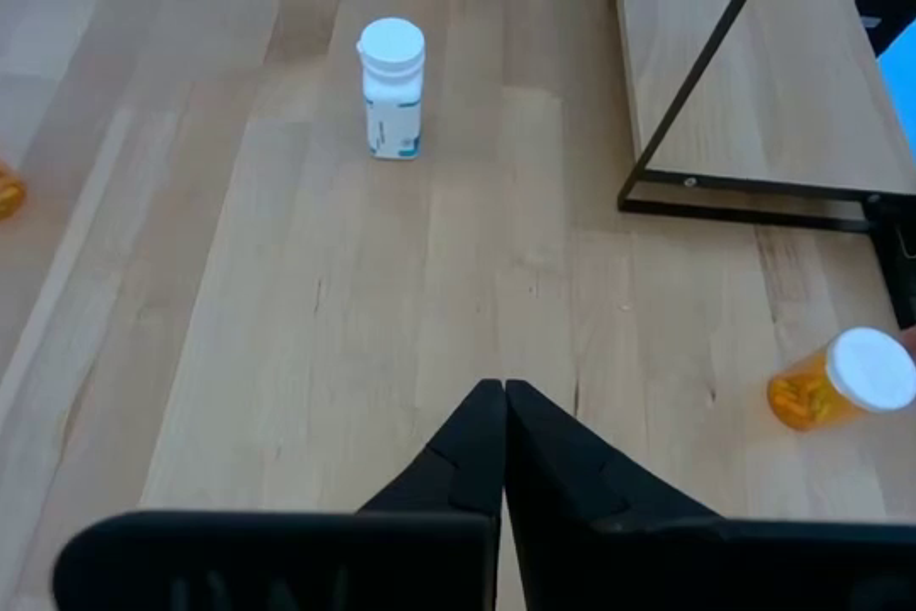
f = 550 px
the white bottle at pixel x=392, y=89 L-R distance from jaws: left by 49 millimetres
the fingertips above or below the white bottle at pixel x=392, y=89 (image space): below
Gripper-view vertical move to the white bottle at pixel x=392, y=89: up
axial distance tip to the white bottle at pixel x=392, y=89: 272 millimetres
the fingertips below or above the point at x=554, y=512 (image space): above
